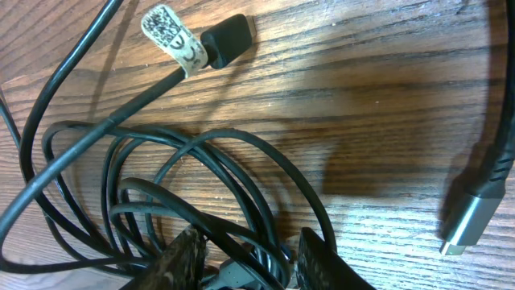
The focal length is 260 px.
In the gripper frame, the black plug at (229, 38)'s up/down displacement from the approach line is 6.7 centimetres up.
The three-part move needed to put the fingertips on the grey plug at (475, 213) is 7.5 centimetres to the right, 1.3 centimetres up and 0.2 centimetres back.
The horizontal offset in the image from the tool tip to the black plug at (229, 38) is 0.9 centimetres to the left.
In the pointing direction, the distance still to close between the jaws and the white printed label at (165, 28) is 1.0 centimetres.
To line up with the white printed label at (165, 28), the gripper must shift left.
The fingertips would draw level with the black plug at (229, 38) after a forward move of 2.5 centimetres.
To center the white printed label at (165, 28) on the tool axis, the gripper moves 2.6 centimetres to the left and 7.0 centimetres up.
